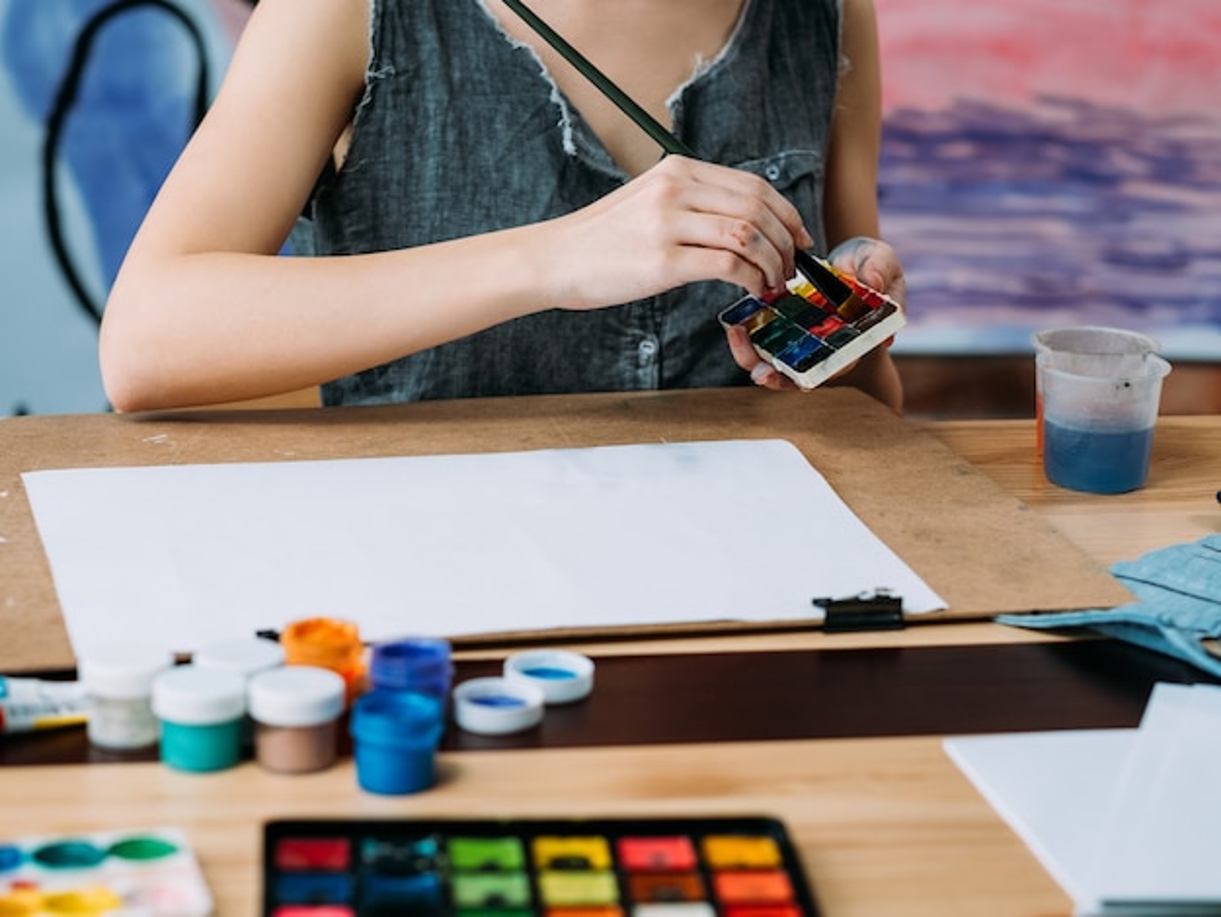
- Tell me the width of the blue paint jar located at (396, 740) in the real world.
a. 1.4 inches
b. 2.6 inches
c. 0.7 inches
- a.
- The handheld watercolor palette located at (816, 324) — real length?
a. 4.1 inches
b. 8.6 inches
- a.
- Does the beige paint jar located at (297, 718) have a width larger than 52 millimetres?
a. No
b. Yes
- a.
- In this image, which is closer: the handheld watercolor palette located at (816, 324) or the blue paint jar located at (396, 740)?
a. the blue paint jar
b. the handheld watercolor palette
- a.
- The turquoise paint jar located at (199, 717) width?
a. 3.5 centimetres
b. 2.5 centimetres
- a.
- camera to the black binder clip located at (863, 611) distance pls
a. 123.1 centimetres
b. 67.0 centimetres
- a.
